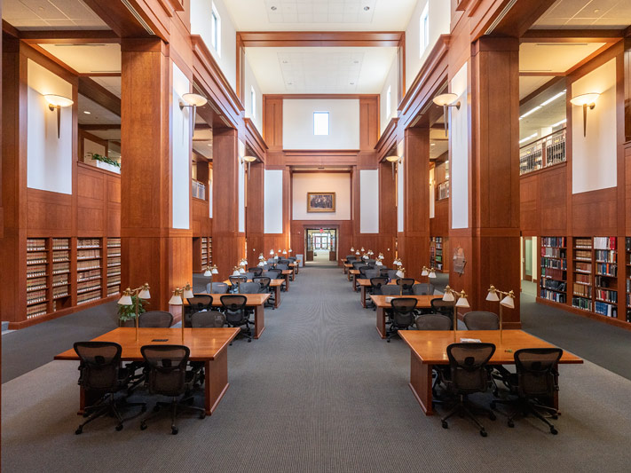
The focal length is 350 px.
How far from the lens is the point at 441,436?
3742mm

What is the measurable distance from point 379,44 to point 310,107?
22.9 feet

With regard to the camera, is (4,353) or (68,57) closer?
(4,353)

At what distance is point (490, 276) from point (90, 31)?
31.9ft

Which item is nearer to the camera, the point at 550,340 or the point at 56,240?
the point at 550,340

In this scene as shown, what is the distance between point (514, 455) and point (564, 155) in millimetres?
9908

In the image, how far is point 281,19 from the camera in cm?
1320

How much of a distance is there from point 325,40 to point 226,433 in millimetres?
14365

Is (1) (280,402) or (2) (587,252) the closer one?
(1) (280,402)

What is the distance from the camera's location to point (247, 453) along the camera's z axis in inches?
137

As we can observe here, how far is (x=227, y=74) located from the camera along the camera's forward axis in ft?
40.8

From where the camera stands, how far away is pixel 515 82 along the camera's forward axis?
7007 millimetres

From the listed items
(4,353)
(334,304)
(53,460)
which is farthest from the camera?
(334,304)

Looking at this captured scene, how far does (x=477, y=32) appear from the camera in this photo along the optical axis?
6876mm

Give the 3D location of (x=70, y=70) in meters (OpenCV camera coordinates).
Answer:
(-6.47, -4.39, 9.22)

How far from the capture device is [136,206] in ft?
22.9

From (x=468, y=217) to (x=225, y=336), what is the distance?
5521 millimetres

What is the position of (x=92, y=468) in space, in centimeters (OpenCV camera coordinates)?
(-209, 218, 328)

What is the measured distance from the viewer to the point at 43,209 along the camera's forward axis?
8.57 metres

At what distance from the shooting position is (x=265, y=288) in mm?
10511

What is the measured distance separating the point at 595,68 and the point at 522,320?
22.1 feet

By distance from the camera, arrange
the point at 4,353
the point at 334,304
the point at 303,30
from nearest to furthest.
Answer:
the point at 4,353 < the point at 334,304 < the point at 303,30

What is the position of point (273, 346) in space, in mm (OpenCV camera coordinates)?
(-822, 2171, 6838)
